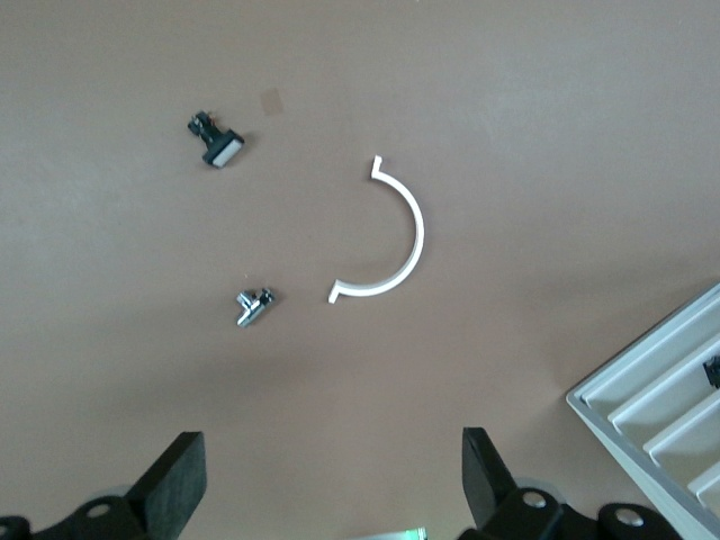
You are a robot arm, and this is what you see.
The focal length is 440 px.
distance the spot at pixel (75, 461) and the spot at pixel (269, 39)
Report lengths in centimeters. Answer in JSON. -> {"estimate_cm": 64.3}
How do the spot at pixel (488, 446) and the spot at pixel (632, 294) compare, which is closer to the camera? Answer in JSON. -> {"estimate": "spot at pixel (488, 446)"}
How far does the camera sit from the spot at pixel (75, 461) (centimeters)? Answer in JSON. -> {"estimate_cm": 62.8}
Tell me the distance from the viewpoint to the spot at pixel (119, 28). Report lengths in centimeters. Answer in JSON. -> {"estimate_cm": 52.2}
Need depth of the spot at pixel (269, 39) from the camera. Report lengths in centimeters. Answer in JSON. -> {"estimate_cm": 52.7}
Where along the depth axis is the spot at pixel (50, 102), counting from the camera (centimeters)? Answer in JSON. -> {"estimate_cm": 53.7}
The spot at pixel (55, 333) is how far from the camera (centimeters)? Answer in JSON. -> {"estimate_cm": 59.2}
